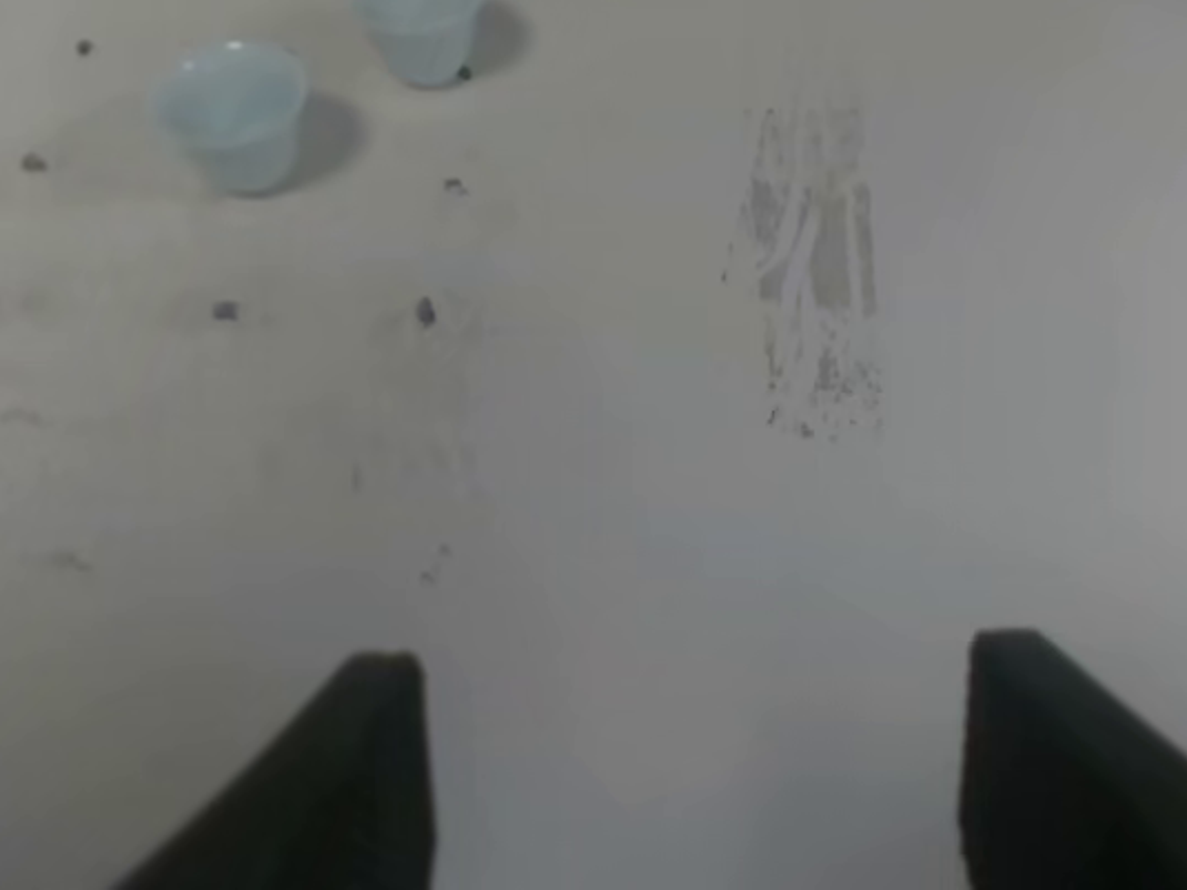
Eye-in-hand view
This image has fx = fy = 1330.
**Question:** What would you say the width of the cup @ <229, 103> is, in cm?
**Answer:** About 5.0 centimeters

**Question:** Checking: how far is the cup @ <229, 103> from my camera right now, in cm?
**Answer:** About 50.8 centimeters

